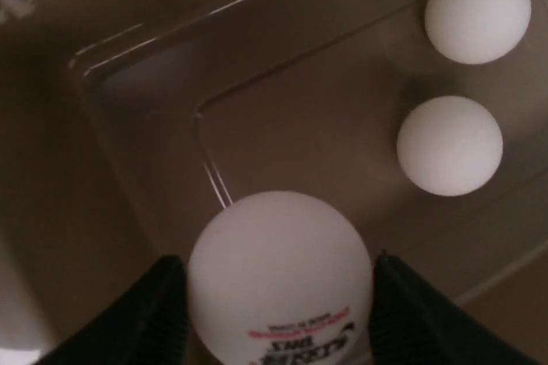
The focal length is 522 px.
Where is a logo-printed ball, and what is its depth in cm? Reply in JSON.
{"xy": [278, 278], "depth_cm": 9.7}
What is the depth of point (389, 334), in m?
0.103
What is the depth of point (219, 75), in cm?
20.6
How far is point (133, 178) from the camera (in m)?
0.201
